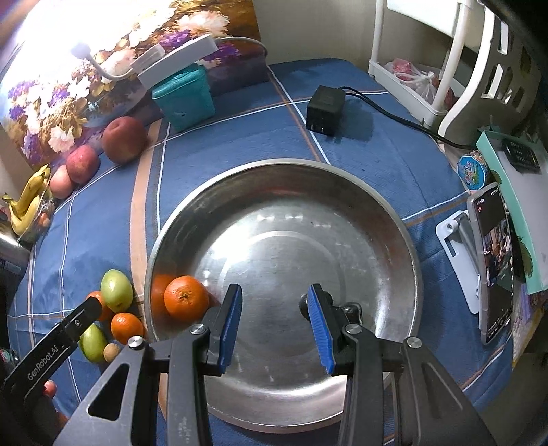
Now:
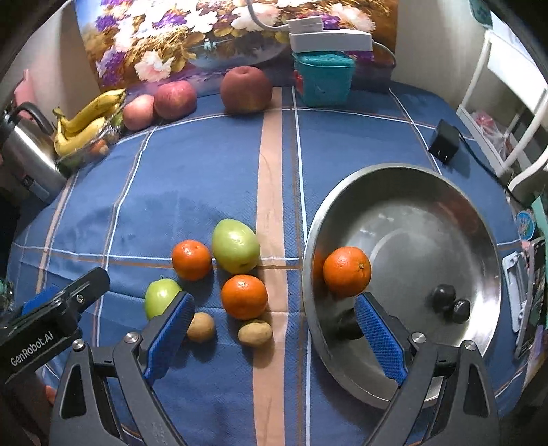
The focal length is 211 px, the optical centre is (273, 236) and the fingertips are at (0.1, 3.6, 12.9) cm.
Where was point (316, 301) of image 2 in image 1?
[160, 330]
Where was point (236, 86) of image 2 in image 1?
[110, 143]
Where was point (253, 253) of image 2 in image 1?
[122, 295]
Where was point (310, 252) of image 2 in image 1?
[147, 289]
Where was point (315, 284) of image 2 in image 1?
[156, 317]
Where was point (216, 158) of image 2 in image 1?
[107, 215]
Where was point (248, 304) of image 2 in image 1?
[123, 335]
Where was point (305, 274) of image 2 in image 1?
[146, 309]
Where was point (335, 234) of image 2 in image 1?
[179, 264]
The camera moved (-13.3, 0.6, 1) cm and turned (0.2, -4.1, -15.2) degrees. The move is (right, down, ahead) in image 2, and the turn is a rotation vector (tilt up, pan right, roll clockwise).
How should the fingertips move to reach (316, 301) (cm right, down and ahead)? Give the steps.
Same point in image 1: (160, 330)
Lens distortion: too large to triangulate
Depth by eye: about 14.4 cm
Right of the camera: about 3.1 cm
Down from the camera: about 4.7 cm
From the fingertips = (right, down, depth) - fingertips = (3.1, 4.7, 14.4) - (0.1, 3.6, 12.9) = (3.0, 1.1, 1.5) cm
If I closed now, would that point be between the fingertips? maybe
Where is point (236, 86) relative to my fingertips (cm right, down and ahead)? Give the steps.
Same point in image 1: (110, 143)
Lens distortion: too large to triangulate
Depth by eye: about 22.8 cm
Right of the camera: about -4.9 cm
Down from the camera: about -20.0 cm
From the fingertips = (right, down, depth) - fingertips = (-4.9, -20.0, 22.8) - (0.1, 3.6, 12.9) = (-5.0, -23.6, 9.9) cm
If I closed now, would that point be between the fingertips? no
